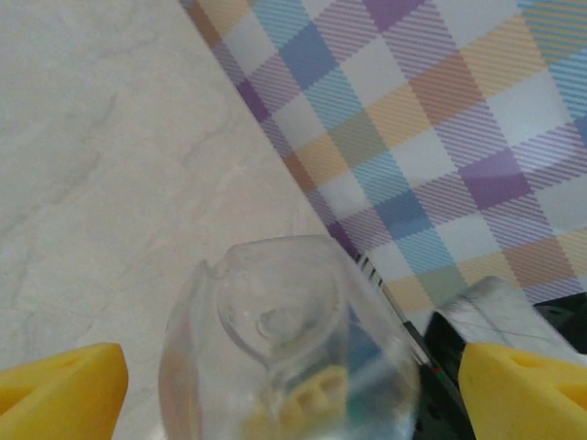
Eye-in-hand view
Out of the surface at x=52, y=308 and the surface at x=556, y=272, closest to the camera is the surface at x=52, y=308.
Of the surface at x=157, y=138 and the surface at x=563, y=207, the lower depth value goes to the surface at x=157, y=138.
Seen from the camera, the surface at x=493, y=73 lies at a depth of fifty-eight centimetres.
From the look of it, the surface at x=320, y=204 is eighty-three centimetres from the camera.
The distance from the camera to the surface at x=586, y=15 comes out to fifty centimetres.
The surface at x=52, y=308 and the surface at x=493, y=73 are sixty-six centimetres apart.
